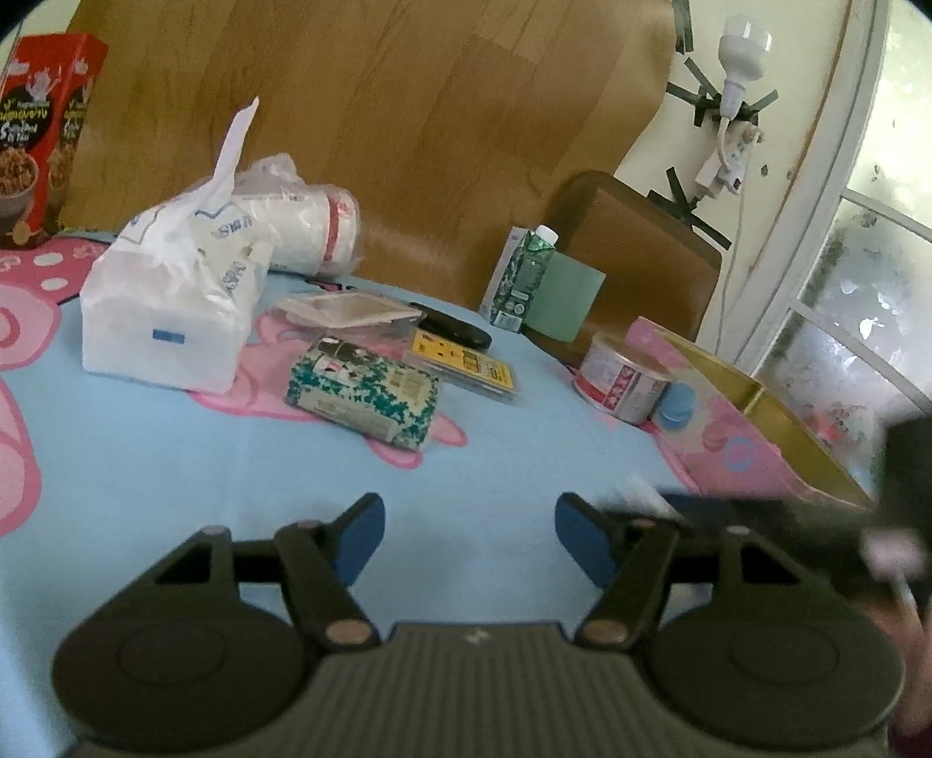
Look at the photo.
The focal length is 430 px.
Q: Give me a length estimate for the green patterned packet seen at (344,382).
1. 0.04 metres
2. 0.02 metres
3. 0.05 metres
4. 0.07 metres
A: 4.
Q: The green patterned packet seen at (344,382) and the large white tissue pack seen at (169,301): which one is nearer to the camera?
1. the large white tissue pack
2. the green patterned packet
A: 1.
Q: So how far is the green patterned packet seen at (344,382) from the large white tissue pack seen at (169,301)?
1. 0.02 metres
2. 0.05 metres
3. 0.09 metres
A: 3.
